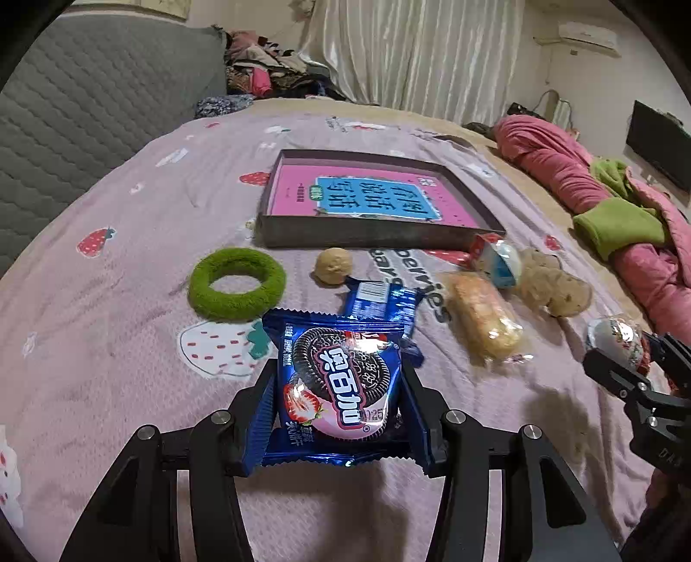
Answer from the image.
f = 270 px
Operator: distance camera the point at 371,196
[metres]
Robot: 0.365
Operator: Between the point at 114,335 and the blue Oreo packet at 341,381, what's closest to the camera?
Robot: blue Oreo packet at 341,381
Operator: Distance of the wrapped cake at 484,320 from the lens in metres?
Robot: 0.183
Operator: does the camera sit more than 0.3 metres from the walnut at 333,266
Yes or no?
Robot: no
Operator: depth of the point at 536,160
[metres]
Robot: 0.666
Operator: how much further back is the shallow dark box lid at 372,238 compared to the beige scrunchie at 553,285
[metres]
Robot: 0.086
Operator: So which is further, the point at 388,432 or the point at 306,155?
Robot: point at 306,155
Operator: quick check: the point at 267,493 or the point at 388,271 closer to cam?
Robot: point at 267,493
